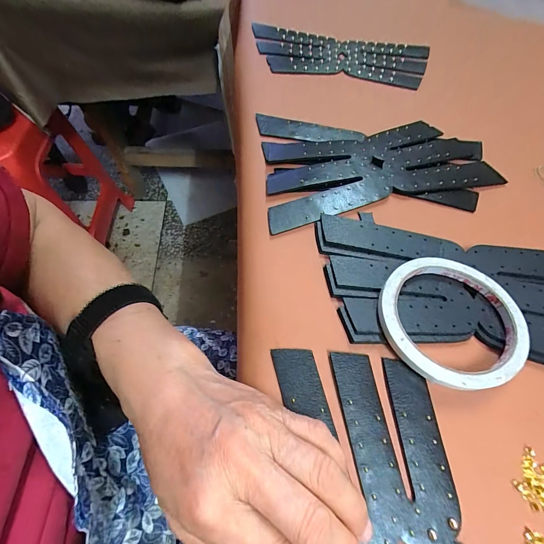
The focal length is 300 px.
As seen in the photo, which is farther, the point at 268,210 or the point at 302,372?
the point at 268,210

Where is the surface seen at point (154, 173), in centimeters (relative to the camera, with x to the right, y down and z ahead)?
(-53.2, -44.3, 137.6)

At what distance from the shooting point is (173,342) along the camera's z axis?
7.85 inches

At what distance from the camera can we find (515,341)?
20.2cm

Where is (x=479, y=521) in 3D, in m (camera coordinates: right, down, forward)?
(0.113, 0.136, 0.166)

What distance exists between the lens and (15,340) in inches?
6.72

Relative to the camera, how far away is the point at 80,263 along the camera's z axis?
0.761 feet

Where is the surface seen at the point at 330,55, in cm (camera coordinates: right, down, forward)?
(7.4, -27.2, 38.3)

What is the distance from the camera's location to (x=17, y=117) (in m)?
0.720

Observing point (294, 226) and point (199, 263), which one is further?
point (199, 263)

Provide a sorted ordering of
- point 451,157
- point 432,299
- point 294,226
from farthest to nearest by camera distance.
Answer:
point 451,157, point 294,226, point 432,299

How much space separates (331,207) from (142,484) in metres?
0.272

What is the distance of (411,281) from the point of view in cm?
22.8

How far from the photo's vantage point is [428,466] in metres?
0.176

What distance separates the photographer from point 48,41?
0.627m

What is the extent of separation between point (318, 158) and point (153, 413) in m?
0.248

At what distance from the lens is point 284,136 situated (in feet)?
1.039

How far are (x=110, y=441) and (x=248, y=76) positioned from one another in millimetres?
510

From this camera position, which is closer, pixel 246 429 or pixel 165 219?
pixel 246 429

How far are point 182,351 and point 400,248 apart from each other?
181 millimetres

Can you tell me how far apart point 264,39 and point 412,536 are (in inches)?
19.85

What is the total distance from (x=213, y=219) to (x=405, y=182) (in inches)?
44.81

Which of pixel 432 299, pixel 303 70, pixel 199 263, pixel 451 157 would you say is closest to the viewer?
pixel 432 299
